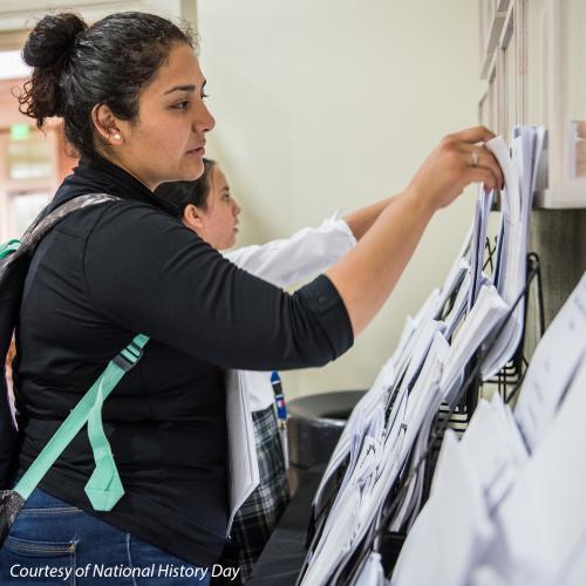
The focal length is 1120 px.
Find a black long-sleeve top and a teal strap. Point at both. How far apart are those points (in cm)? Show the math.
Black long-sleeve top: at (176, 365), depth ≈ 141.4 cm
Teal strap: at (75, 421), depth ≈ 139.0 cm
Gap across the image ≈ 14.0 cm
Depth gap = 141.4 − 139.0 = 2.4 cm
Distance = √(gap across the image² + depth gap²) = √(14.0² + 2.4²) = 14.2 cm
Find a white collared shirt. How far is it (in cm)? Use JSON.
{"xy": [287, 273], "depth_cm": 235.8}
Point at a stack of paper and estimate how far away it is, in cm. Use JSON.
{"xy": [515, 234], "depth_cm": 122.1}
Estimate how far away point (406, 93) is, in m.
3.14
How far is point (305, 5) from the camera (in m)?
3.20
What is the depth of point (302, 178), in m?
3.25
